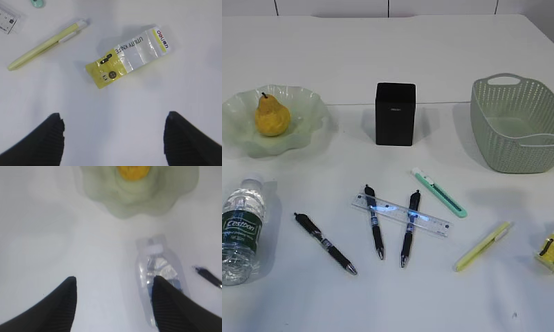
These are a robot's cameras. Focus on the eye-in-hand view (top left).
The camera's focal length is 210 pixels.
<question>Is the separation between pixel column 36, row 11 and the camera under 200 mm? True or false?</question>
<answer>false</answer>
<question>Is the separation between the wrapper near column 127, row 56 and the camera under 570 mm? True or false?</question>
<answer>true</answer>
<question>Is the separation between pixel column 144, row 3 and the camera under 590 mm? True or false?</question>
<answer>true</answer>
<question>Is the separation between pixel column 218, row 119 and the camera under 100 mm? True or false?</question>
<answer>false</answer>
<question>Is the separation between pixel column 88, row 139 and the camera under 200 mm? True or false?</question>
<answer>false</answer>
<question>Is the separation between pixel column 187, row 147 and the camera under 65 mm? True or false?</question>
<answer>false</answer>
